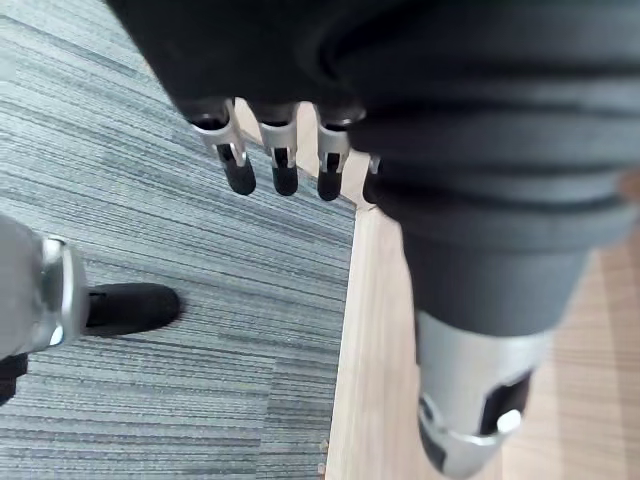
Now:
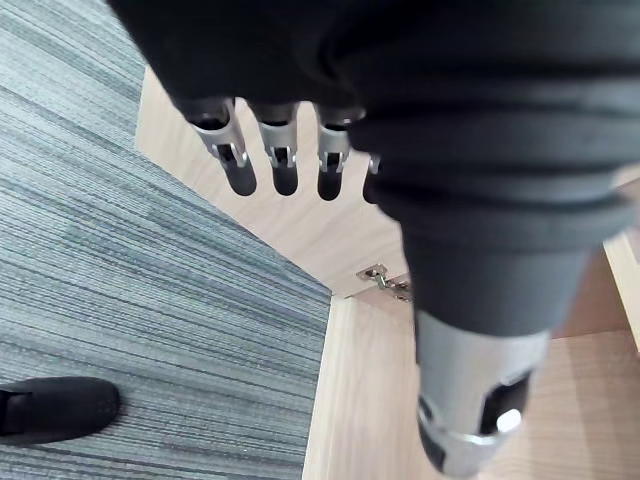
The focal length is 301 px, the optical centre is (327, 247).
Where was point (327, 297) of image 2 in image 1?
[352, 212]
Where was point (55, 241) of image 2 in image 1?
[95, 167]
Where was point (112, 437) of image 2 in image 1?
[177, 329]
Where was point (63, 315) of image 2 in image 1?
[117, 232]
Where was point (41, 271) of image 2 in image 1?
[89, 194]
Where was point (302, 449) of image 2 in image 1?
[338, 340]
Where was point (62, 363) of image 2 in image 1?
[125, 272]
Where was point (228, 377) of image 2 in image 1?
[267, 282]
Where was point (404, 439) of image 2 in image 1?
hidden
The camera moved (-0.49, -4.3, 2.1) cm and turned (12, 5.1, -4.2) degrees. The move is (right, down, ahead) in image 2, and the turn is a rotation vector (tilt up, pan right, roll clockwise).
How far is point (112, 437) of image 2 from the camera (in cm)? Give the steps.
Match in image 1: (177, 329)
Lens distortion: small
Corrected for the turn = (177, 329) rotated by (-12, -5.1, 4.2) degrees = (118, 394)
Disparity in y = 394 - 437 = -43 px
Pixels from centre = 394 - 247 = 147 px
Depth = (focal length × move down - pixels from centre × move ahead) / disparity = (301 × (-4.3) - 147 × 2.1) / (-43) = (-1294.3 - 308.7) / (-43) = -1603 / (-43) = 37.3 cm
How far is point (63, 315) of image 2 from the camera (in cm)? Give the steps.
Match in image 1: (117, 232)
Lens distortion: small
Corrected for the turn = (117, 232) rotated by (-12, -5.1, 4.2) degrees = (72, 279)
Disparity in y = 279 - 315 = -36 px
Pixels from centre = 279 - 247 = 32 px
Depth = (focal length × move down - pixels from centre × move ahead) / disparity = (301 × (-4.3) - 32 × 2.1) / (-36) = (-1294.3 - 67.2) / (-36) = -1361.5 / (-36) = 37.8 cm
